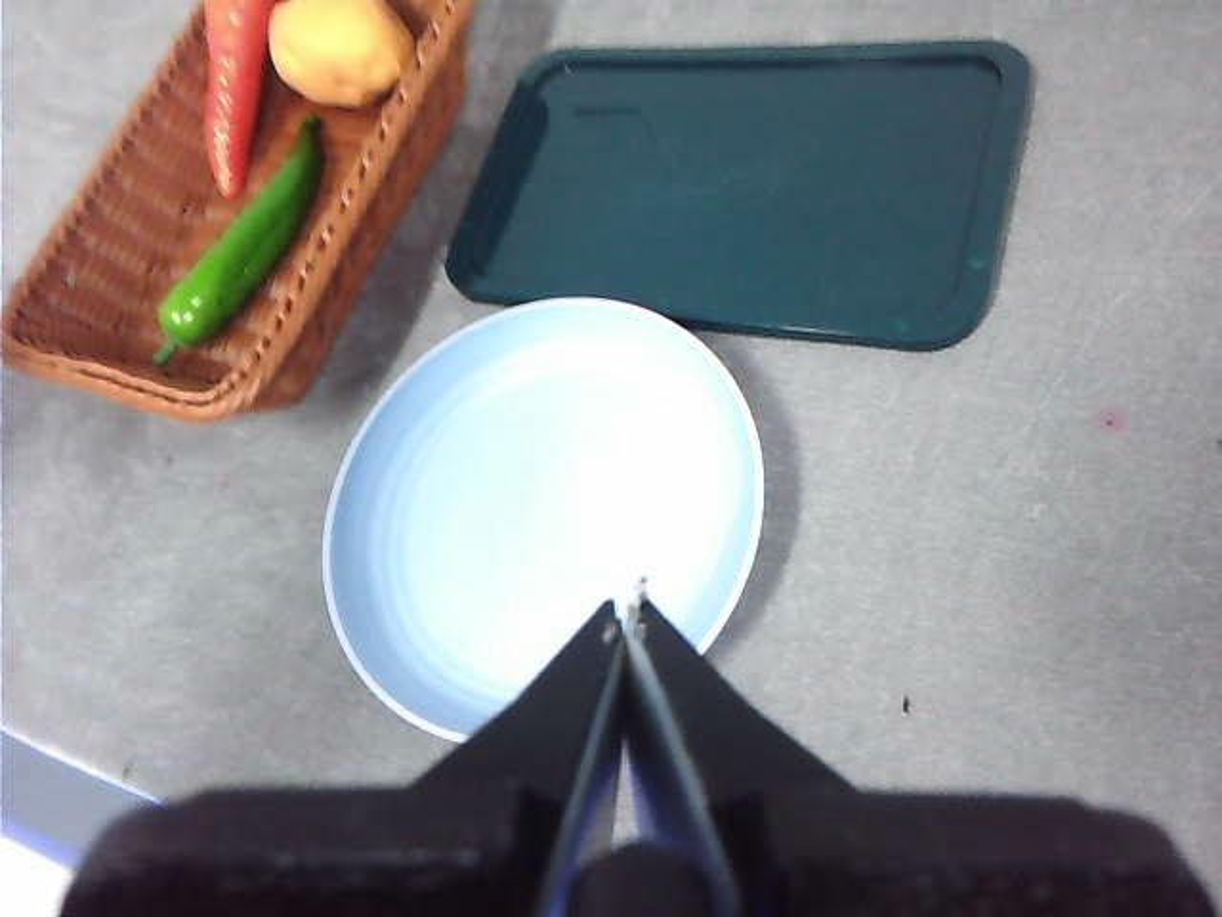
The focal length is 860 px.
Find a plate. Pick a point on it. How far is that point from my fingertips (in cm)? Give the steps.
Where the fingertips would meet: pixel (633, 662), depth ≈ 12.3 cm
Plate: pixel (543, 507), depth ≈ 38.9 cm
Ahead = object depth - fingertip depth = 38.9 - 12.3 = 26.6 cm
Right of the fingertips ≈ -3.9 cm
Down from the fingertips ≈ -0.6 cm
Distance = √(ahead² + right² + down²) = √(26.6² + (-3.9)² + (-0.6)²) = 26.9 cm
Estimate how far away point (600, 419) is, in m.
0.398
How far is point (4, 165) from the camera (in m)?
0.635
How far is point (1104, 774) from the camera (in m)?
0.287
